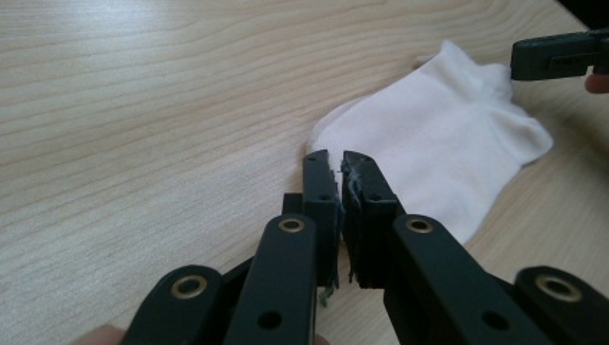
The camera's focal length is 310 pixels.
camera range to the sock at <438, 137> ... 6.7 inches
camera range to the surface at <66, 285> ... 3.5 inches
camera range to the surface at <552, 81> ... 11.0 inches
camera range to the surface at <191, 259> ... 4.1 inches
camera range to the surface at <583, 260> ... 6.9 inches
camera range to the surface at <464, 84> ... 7.5 inches
